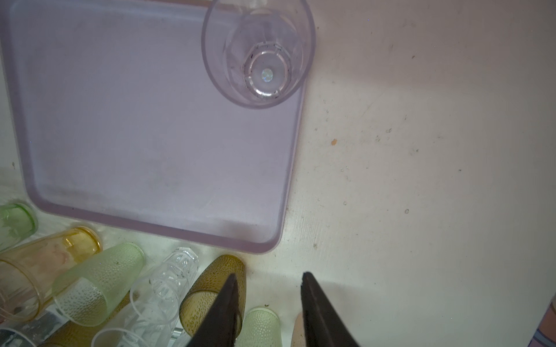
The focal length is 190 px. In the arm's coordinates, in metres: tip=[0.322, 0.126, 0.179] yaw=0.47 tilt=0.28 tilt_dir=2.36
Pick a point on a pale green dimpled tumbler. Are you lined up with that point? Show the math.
Pale green dimpled tumbler: at (105, 278)
Spot straight below the gripper: (281, 188)
Error right in the image ≈ -0.209 m
Error up in the image ≈ -0.097 m
Image right, in the arm's axes = (cos(yaw), sin(yaw)) = (cos(0.47), sin(0.47)) = (0.892, 0.453)
Image up, in the arm's axes = (-sin(yaw), cos(yaw)) = (-0.453, 0.892)
Move = error right · image right + error up · image up = -0.209 · (0.892, 0.453) + (-0.097) · (-0.453, 0.892) = (-0.142, -0.181) m
Target = tip + move = (0.322, 0.126) + (-0.142, -0.181) = (0.180, -0.055) m
Length of the move = √((-0.142)² + (-0.181)²) = 0.230 m
Lined up (within 0.02 m)? 0.230 ≥ 0.02, so no
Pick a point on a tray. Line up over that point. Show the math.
Tray: at (143, 154)
Spot straight below the gripper: (281, 188)
Error right in the image ≈ -0.189 m
Error up in the image ≈ 0.038 m
Image right, in the arm's axes = (cos(yaw), sin(yaw)) = (cos(0.47), sin(0.47)) = (0.892, 0.453)
Image up, in the arm's axes = (-sin(yaw), cos(yaw)) = (-0.453, 0.892)
Move = error right · image right + error up · image up = -0.189 · (0.892, 0.453) + 0.038 · (-0.453, 0.892) = (-0.186, -0.052) m
Target = tip + move = (0.322, 0.126) + (-0.186, -0.052) = (0.136, 0.074) m
Length of the move = √((-0.186)² + (-0.052)²) = 0.193 m
Lined up before the move (within 0.02 m)? 0.193 ≥ 0.02, so no
